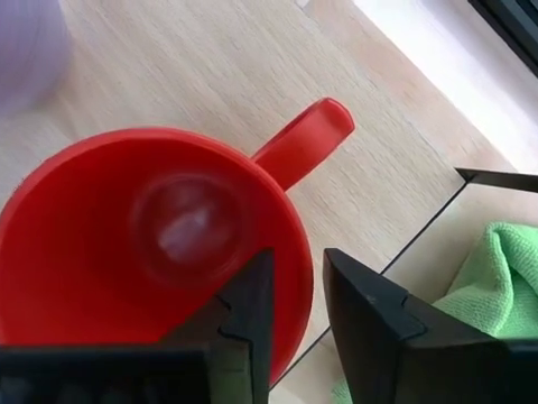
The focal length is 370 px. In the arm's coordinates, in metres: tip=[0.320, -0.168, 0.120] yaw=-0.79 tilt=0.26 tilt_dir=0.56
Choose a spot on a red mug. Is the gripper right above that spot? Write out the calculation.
Red mug: pixel (145, 242)
Where the gripper would land: (308, 263)
Gap right in the picture ≈ -0.061 m
Gap up in the picture ≈ -0.003 m
Picture right, in the arm's axes = (cos(yaw), sin(yaw)) = (cos(-0.79), sin(-0.79)) = (0.704, -0.710)
Picture up, in the arm's axes = (-sin(yaw), cos(yaw)) = (0.710, 0.704)
Move = gap right · picture right + gap up · picture up = -0.061 · (0.704, -0.710) + (-0.003) · (0.710, 0.704) = (-0.045, 0.041) m
New position = tip + move = (0.320, -0.168) + (-0.045, 0.041) = (0.275, -0.127) m
Length of the move = √((-0.045)² + 0.041²) = 0.061 m
Lined up (within 0.02 m)? 0.061 ≥ 0.02, so no
